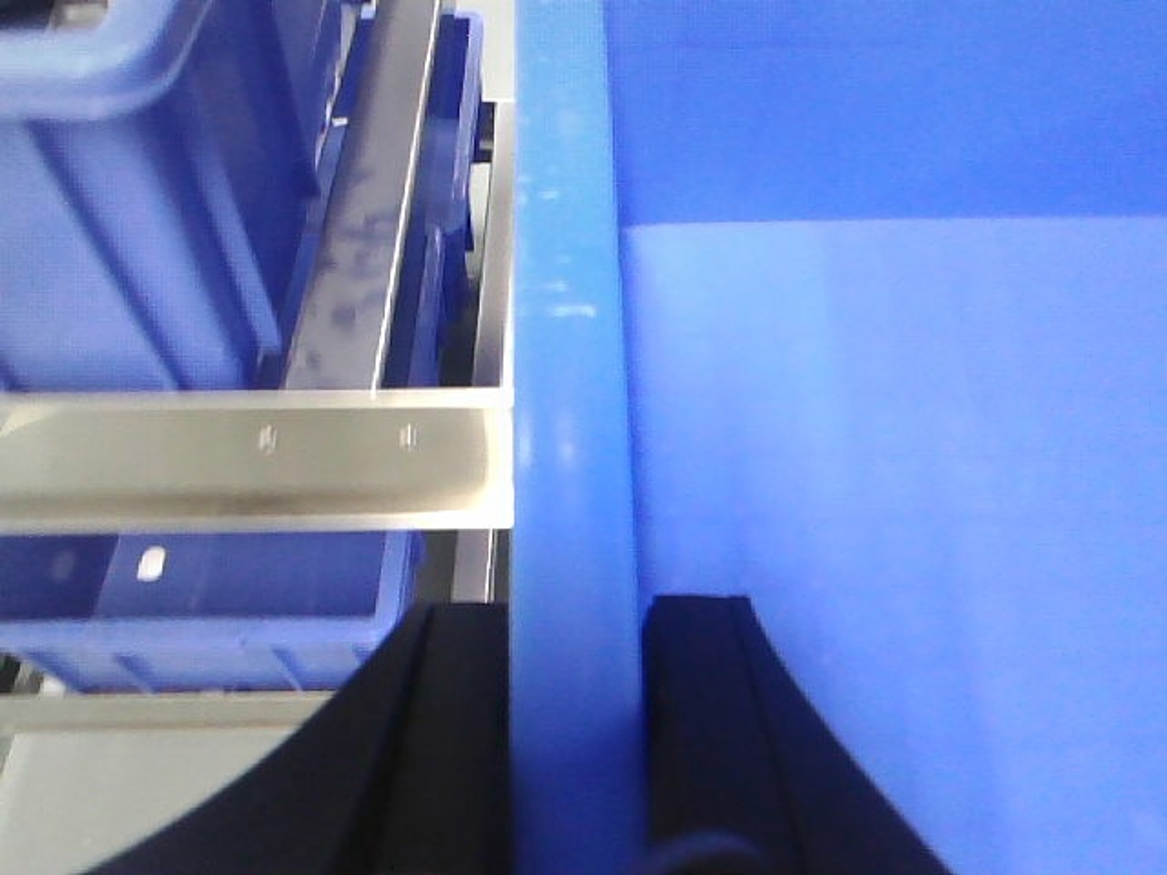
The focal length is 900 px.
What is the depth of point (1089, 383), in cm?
30.6
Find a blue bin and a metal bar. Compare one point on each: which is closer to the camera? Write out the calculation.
Blue bin: pixel (868, 274), depth ≈ 30.8 cm
Metal bar: pixel (347, 318), depth ≈ 39.3 cm
Compare the depths: 30.8 < 39.3
Closer: blue bin
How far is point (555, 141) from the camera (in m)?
0.122
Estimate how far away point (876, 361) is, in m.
0.297
